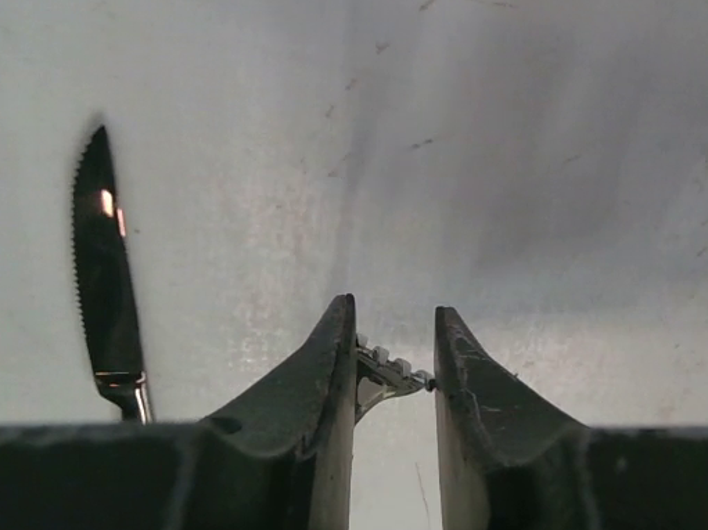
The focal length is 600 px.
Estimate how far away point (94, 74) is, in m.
0.176
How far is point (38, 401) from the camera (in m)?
0.243
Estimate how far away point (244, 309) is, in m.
0.238
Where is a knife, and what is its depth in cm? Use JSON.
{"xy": [97, 216], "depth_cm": 20.1}
